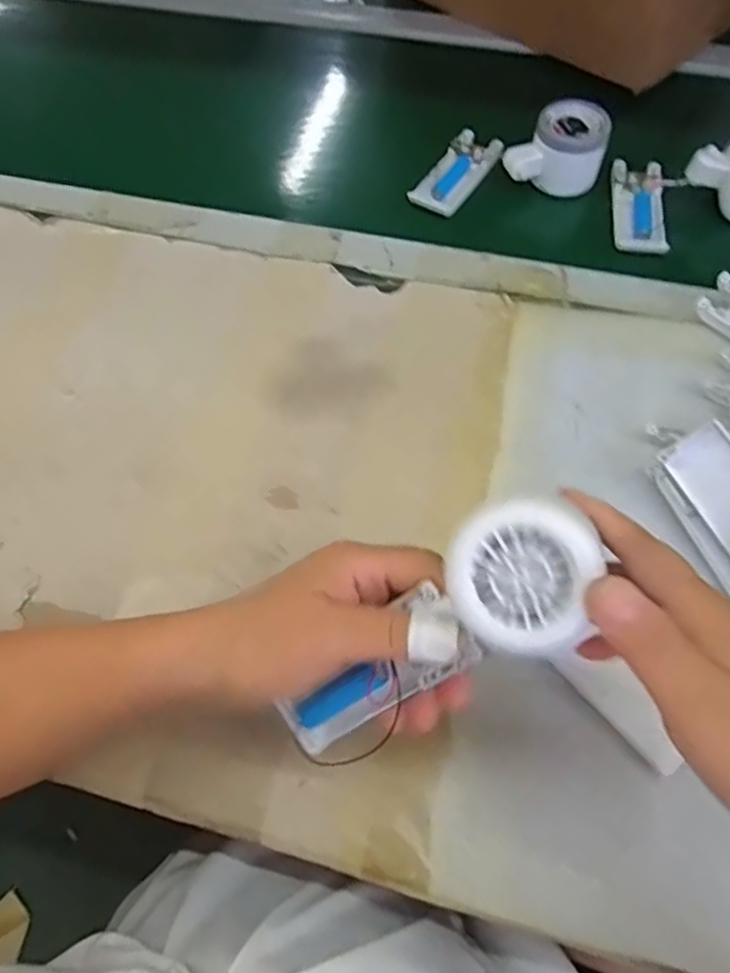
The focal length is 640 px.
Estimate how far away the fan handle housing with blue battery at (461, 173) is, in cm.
56.9
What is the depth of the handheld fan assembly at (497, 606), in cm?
26.5
